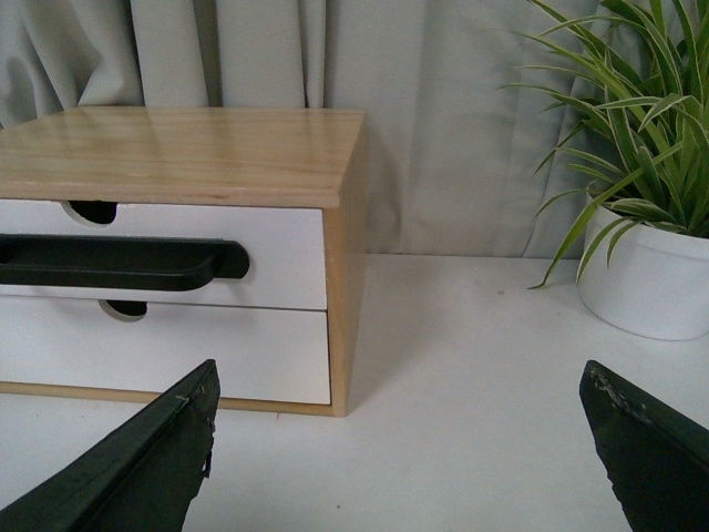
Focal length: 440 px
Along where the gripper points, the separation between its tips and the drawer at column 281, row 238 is 19 cm.
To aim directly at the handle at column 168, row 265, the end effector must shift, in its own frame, down.
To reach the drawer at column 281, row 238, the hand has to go left.
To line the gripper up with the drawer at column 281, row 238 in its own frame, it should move 6 cm to the left and 6 cm down.
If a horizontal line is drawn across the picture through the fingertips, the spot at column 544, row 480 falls below it.
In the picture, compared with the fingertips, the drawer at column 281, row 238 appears higher.
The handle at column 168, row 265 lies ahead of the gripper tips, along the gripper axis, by 17 cm.
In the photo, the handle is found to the left of the gripper.
